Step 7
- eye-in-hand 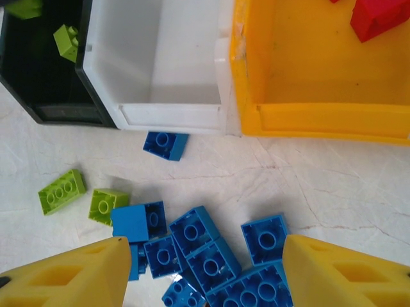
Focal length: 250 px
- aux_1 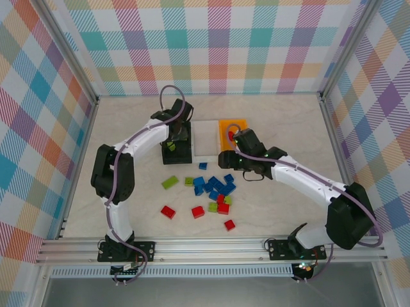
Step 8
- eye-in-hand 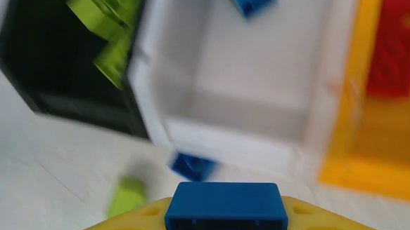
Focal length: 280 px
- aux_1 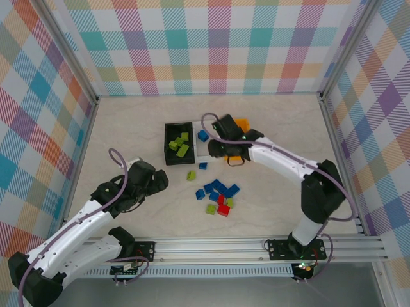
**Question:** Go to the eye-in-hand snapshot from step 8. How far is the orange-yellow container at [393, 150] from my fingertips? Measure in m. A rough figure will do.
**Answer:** approximately 0.16m

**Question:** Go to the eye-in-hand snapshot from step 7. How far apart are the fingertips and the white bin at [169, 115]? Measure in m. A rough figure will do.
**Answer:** approximately 0.13m

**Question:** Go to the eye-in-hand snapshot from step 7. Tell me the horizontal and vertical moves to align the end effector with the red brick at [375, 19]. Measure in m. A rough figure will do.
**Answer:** right 0.11m and up 0.08m

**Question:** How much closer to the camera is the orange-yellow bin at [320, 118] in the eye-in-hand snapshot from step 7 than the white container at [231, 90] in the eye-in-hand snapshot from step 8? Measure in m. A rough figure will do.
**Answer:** 0.07m

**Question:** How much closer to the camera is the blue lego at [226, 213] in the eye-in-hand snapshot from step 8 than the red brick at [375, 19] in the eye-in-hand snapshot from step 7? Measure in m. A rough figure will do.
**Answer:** 0.10m

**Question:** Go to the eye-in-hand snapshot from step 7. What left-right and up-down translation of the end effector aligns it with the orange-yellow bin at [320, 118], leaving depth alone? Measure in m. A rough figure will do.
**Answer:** right 0.07m and up 0.02m

